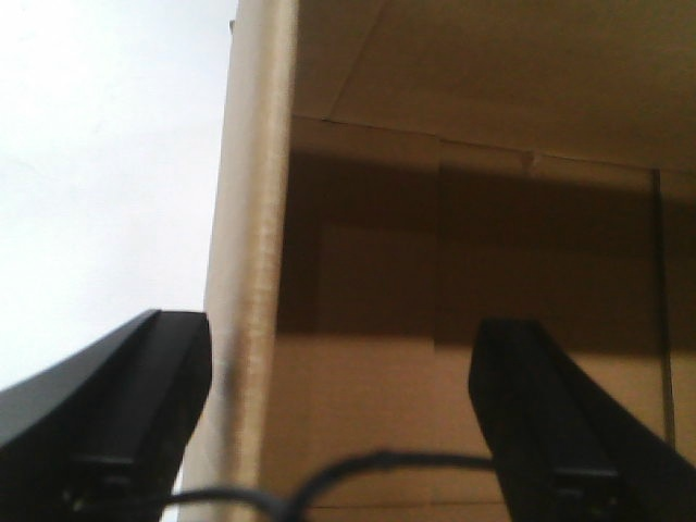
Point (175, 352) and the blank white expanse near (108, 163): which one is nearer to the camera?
point (175, 352)
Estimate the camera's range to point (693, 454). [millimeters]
384 mm
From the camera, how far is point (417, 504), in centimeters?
33.8 cm
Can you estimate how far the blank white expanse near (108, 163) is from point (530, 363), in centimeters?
35.2 cm
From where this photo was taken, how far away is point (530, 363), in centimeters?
10.0 cm
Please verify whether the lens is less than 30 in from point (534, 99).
yes
